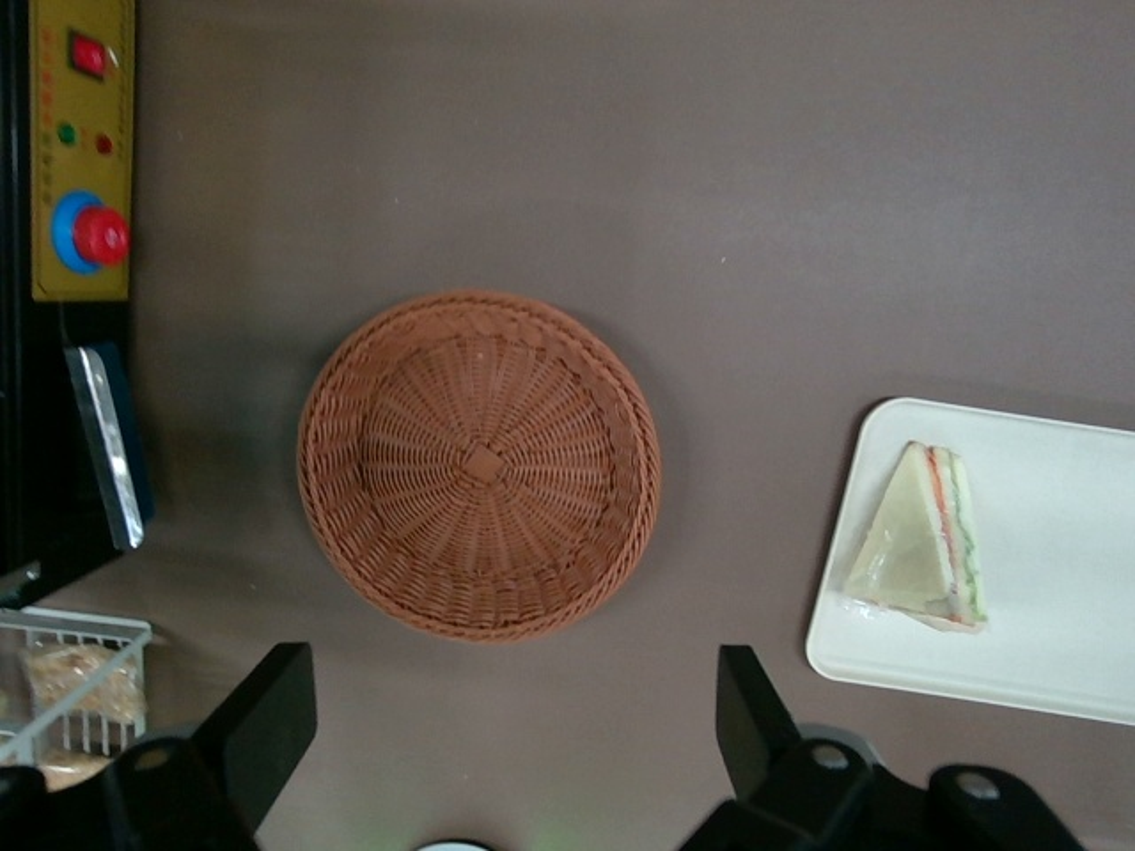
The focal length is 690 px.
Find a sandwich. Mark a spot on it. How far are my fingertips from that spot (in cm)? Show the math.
Where the fingertips would meet: pixel (521, 655), depth ≈ 16.3 cm
Sandwich: pixel (923, 541), depth ≈ 58.5 cm
Ahead = object depth − fingertip depth = 58.5 − 16.3 = 42.2 cm
Right of the fingertips ≈ 31.2 cm
Down from the fingertips ≈ 3.9 cm
Straight-line distance = √(ahead² + right² + down²) = √(42.2² + 31.2² + 3.9²) = 52.6 cm
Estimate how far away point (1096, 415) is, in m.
0.560
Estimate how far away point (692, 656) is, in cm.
63.5
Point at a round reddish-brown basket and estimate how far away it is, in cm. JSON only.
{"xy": [481, 460], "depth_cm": 59.0}
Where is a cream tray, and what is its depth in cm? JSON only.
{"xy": [1064, 623], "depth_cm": 60.6}
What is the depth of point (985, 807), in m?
0.091
